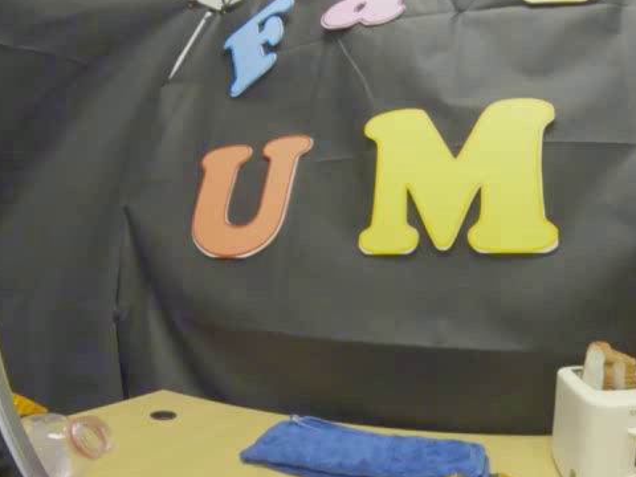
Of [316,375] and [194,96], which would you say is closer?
[316,375]

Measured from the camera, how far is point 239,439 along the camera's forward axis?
65.3 cm

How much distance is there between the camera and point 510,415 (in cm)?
57.9

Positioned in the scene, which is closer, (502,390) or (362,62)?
(502,390)

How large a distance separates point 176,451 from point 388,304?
1.512 feet

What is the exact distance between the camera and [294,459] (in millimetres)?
530

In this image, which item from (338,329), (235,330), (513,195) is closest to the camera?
(513,195)

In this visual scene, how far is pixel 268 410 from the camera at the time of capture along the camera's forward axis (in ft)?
2.66

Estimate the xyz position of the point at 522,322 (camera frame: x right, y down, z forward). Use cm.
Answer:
(30.4, 14.4, 57.7)

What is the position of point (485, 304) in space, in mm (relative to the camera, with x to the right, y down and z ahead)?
(257, 115, 616)

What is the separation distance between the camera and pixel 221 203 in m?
0.97

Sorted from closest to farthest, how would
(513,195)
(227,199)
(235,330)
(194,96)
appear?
(513,195) → (235,330) → (227,199) → (194,96)

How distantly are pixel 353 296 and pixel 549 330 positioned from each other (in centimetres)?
33.9

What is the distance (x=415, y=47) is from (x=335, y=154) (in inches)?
12.43

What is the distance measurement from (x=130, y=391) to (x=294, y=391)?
534mm

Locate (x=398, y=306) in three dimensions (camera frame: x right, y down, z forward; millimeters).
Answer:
(132, 128, 694)

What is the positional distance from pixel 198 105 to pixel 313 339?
0.83 meters

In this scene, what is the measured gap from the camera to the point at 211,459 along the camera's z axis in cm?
56.7

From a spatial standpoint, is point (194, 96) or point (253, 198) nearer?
point (253, 198)

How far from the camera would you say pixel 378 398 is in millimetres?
694

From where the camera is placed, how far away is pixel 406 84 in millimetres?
806

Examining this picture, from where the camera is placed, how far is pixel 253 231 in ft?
2.93

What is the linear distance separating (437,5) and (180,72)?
0.85 m
